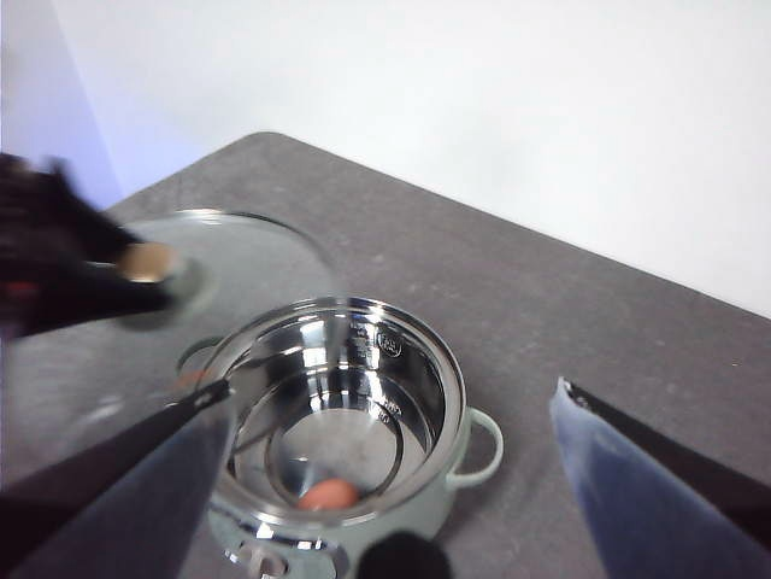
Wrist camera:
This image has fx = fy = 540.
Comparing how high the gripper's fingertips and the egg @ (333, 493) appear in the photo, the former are higher.
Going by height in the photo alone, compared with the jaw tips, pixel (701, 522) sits lower.
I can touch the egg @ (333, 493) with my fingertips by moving 52 mm to the left, 256 mm down and 250 mm forward.
